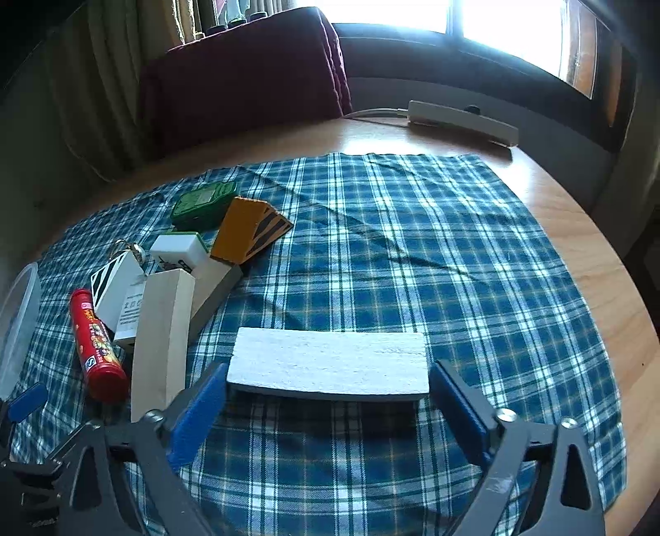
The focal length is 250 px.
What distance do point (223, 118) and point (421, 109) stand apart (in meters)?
0.32

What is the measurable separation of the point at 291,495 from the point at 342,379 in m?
0.06

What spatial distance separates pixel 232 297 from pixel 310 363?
76 mm

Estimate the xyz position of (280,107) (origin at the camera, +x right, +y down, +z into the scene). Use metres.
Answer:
(-0.081, -0.274, 0.314)

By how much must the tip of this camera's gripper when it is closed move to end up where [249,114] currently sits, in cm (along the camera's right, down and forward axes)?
(-13.4, -31.1, 19.3)

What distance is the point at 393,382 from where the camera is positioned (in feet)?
0.28

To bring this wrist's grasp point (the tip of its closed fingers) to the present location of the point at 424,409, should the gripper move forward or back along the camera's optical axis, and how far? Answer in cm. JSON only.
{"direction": "back", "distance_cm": 3.6}

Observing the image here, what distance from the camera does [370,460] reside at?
0.285ft

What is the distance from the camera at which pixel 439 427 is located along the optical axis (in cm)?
9.2

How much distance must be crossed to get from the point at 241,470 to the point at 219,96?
18.48 inches

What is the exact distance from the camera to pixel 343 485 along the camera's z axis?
8.1 centimetres

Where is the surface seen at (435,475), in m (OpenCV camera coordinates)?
(0.044, 0.081, 0.078)

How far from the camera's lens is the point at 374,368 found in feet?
0.29

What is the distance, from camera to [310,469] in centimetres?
8.6

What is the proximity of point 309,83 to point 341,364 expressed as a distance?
381 mm

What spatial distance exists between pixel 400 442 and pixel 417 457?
0.01 m

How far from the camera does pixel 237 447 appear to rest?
92mm

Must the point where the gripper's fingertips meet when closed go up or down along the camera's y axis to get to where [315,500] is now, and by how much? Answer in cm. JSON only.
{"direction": "down", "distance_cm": 5.3}

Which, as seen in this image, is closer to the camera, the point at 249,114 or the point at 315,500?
the point at 315,500

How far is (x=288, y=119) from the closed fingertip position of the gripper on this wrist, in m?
0.36

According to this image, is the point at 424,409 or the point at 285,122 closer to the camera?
the point at 424,409

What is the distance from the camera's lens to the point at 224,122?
335 millimetres

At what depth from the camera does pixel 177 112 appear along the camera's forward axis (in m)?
0.32

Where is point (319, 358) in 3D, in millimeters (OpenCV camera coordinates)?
(-5, 28, 93)
